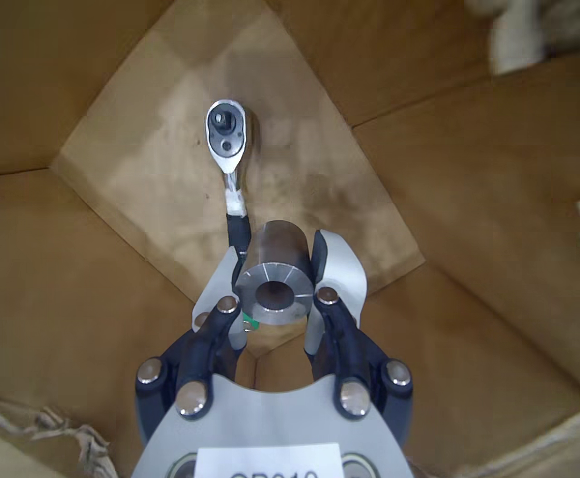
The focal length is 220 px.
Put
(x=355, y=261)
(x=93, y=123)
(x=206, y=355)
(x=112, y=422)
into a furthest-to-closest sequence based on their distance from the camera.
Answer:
(x=93, y=123) → (x=112, y=422) → (x=355, y=261) → (x=206, y=355)

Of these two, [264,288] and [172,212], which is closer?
[264,288]

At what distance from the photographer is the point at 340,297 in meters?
0.08

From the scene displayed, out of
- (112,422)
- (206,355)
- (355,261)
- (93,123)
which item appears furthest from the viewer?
(93,123)

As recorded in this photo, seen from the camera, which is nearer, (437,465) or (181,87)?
(437,465)

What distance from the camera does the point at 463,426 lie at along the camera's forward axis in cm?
10.6

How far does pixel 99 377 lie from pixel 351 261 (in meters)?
0.17

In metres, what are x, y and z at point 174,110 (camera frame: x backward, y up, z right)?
(-0.162, 0.097, -0.083)

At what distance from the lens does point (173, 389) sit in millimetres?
64

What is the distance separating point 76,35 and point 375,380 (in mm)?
217

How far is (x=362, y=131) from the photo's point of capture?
0.505 feet

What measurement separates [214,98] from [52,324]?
0.602 feet

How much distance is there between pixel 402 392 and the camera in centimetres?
6.4

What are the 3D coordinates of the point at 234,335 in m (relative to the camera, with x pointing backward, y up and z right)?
(-0.083, -0.037, -0.018)

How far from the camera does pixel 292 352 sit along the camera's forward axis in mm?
239

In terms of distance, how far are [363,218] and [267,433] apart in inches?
7.05

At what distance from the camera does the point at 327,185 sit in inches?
7.37

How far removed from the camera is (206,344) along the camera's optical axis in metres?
0.07

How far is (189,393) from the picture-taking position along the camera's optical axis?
0.181 feet

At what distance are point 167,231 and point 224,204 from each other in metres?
0.06

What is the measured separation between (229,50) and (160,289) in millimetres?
208

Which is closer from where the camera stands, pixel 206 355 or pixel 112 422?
pixel 206 355

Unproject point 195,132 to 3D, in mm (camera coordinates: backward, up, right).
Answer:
(-170, 83, -69)
